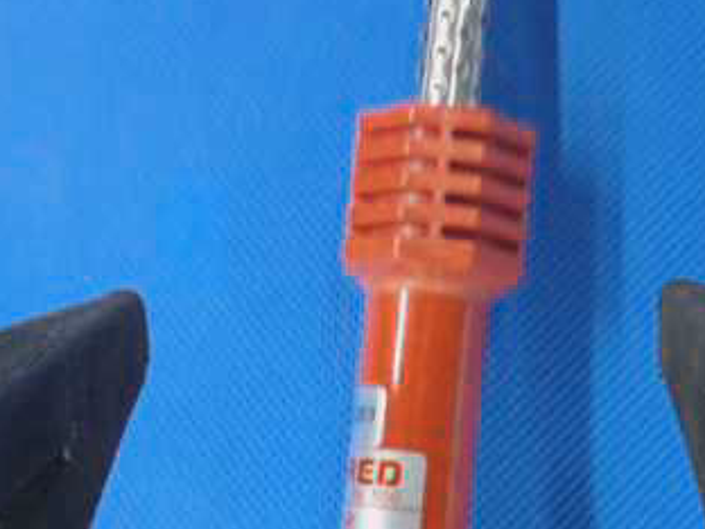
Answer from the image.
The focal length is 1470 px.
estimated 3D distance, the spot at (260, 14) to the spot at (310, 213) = 32 mm.
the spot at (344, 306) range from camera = 215 mm.
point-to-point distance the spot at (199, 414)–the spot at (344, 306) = 27 mm.
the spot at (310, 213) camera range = 218 mm.
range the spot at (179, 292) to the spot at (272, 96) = 33 mm.
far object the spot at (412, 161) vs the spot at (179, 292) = The spot at (179, 292).
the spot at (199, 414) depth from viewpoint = 219 mm.
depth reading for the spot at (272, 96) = 221 mm.
